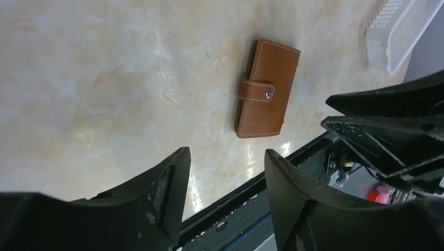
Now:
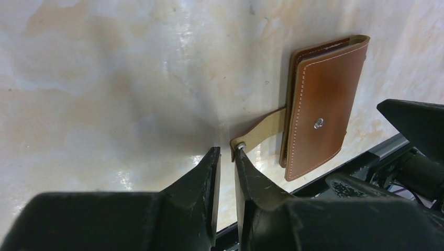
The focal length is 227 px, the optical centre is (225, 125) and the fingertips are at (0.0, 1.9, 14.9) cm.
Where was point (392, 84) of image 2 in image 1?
[324, 85]
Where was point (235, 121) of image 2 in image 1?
[208, 121]
